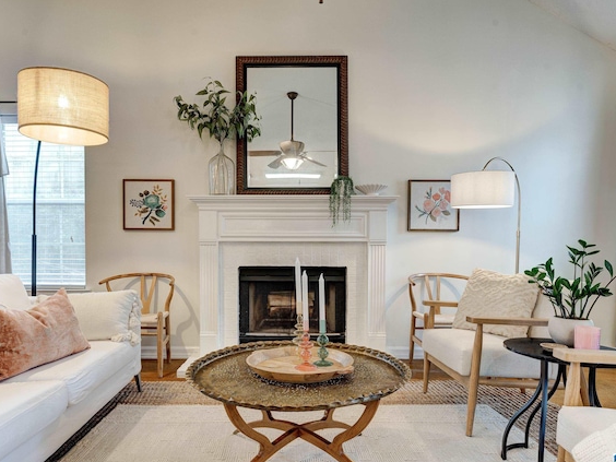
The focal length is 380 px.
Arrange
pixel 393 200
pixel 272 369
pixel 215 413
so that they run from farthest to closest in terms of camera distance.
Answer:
pixel 393 200, pixel 215 413, pixel 272 369

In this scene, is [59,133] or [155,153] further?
[155,153]

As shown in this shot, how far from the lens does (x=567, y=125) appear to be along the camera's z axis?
355 centimetres

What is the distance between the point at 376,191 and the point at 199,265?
5.61ft

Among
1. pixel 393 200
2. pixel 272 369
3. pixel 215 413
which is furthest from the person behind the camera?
pixel 393 200

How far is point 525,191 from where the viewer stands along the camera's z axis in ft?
11.6

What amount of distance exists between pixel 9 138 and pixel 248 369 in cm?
338

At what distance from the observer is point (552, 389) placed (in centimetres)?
200

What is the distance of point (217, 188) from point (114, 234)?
3.48 feet

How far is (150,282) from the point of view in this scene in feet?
11.3

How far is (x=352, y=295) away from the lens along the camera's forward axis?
11.2 ft

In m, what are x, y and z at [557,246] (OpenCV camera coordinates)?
(2.25, 0.14, 3.55)

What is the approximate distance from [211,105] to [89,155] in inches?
47.3

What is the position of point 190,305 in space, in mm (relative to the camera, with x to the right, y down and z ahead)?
(-1083, 684, 3462)

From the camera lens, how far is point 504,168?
11.7 ft

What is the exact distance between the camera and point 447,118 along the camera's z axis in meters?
3.52

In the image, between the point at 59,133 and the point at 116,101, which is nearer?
the point at 59,133

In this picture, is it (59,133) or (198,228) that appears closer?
(59,133)

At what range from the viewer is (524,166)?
3547mm

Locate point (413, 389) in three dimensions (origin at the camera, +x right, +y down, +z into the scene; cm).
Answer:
(74, 112, 273)

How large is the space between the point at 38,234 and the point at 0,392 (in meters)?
2.43

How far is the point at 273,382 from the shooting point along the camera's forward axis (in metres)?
1.54

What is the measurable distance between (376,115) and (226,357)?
8.39ft
